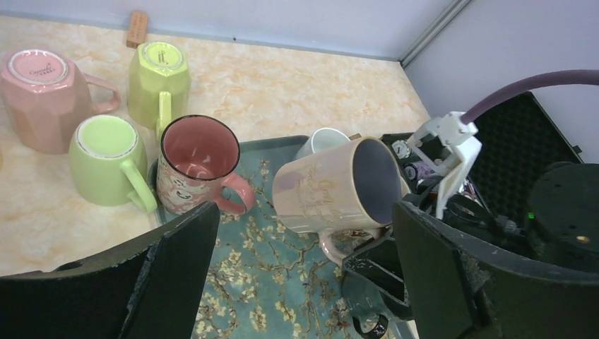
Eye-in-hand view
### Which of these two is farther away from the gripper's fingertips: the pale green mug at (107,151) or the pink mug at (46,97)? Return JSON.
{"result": "pink mug"}

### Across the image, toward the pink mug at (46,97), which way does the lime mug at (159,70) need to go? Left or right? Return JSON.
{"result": "left"}

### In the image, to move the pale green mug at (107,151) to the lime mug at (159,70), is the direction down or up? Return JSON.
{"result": "up"}

